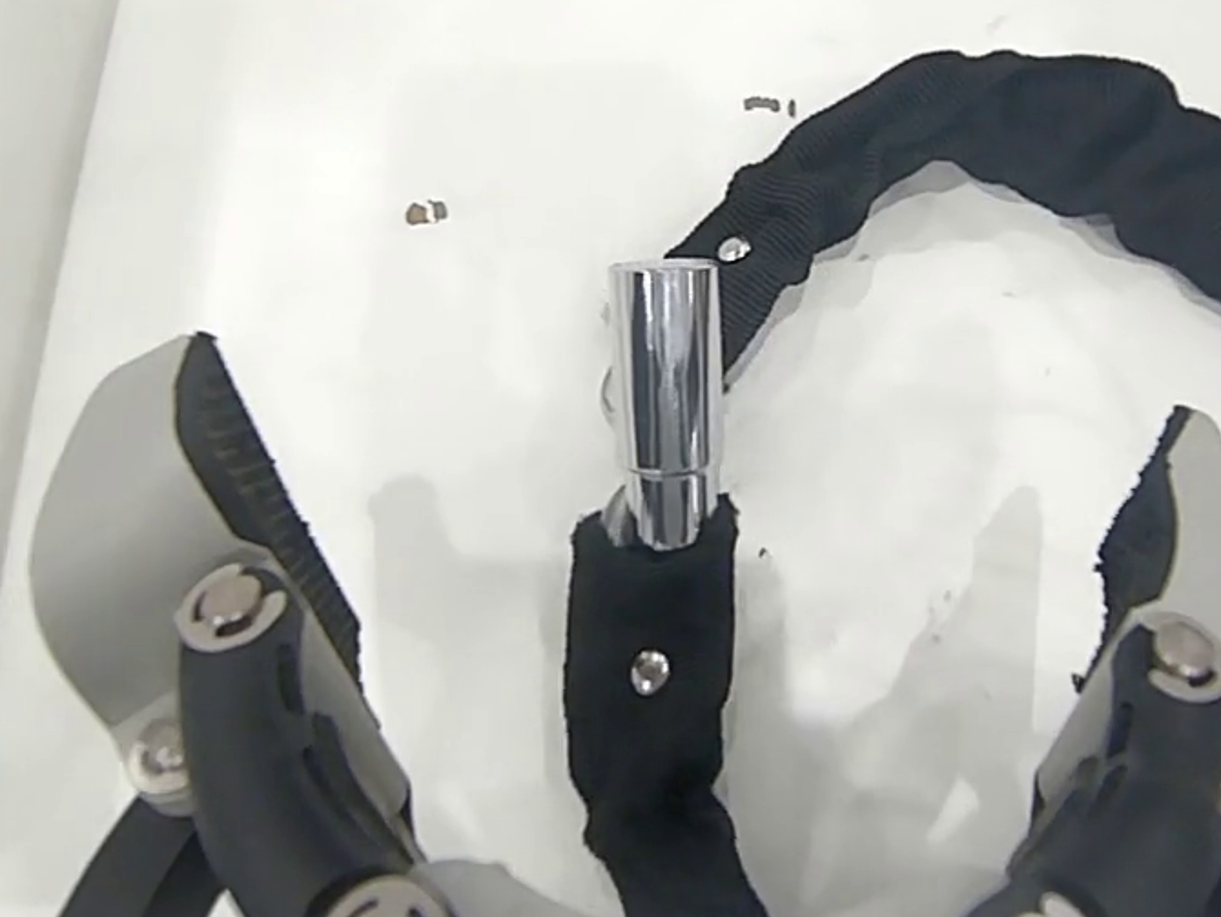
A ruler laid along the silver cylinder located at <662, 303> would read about 2 inches.
